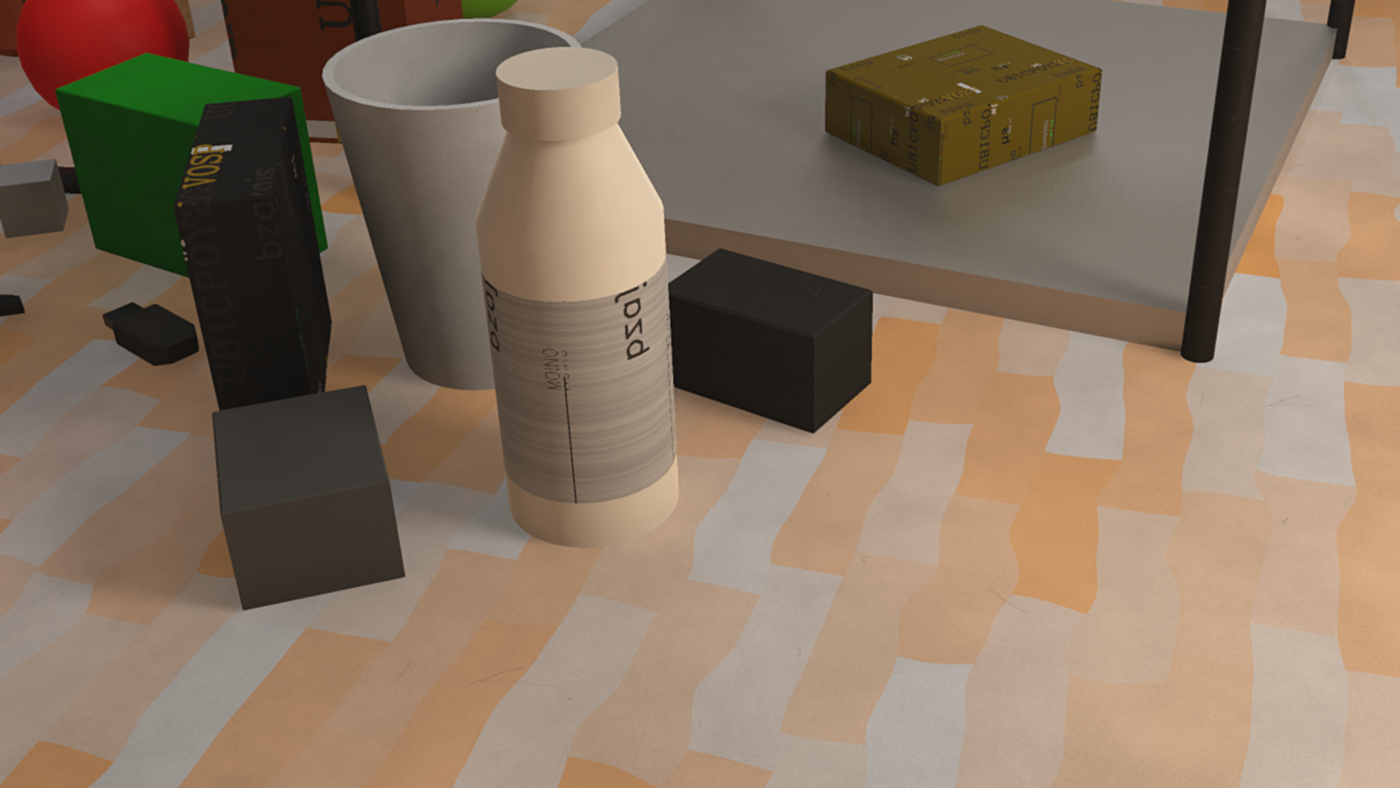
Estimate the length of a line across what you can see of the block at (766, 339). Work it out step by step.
Actual size ≈ 4.7 cm
Opposite edges: (747, 411), (787, 267)
Size in pixels = √((787 − 747)² + (411 − 267)²) = 149 px
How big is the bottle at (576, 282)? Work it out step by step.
Actual size ≈ 13.4 cm
Opposite edges: (550, 48), (606, 545)
Size in pixels = √((606 − 550)² + (545 − 48)²) = 500 px
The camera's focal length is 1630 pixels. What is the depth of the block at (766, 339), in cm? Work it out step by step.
Depth = focal length × actual size ÷ size in pixels = 1630 × 4.7 ÷ 149 = 51.4 cm
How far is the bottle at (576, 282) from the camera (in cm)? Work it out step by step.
Depth = focal length × actual size ÷ size in pixels = 1630 × 13.4 ÷ 500 = 43.7 cm
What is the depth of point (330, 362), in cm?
54.1
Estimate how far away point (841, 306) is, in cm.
48.9
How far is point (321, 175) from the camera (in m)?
0.67
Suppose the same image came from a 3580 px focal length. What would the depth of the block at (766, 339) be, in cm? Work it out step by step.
Depth = focal length × actual size ÷ size in pixels = 3580 × 4.7 ÷ 149 = 112.9 cm
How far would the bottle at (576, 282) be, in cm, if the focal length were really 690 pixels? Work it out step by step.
Depth = focal length × actual size ÷ size in pixels = 690 × 13.4 ÷ 500 = 18.5 cm
